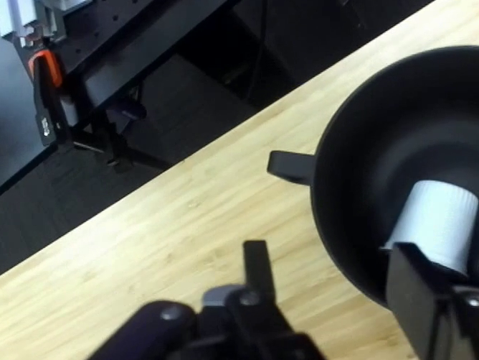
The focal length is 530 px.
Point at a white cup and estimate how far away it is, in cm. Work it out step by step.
Location: (438, 222)
Endpoints: (402, 210), (472, 234)
Size in pixels = sqrt((472 - 402)**2 + (234 - 210)**2) = 74 px
True size ~ 3.9 cm
Distance from the camera = focal length * true size / size in pixels = 530 * 3.9 / 74 = 27.9 cm
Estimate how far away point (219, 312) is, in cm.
12.9
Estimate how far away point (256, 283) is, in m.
0.136
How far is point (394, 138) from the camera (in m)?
0.324
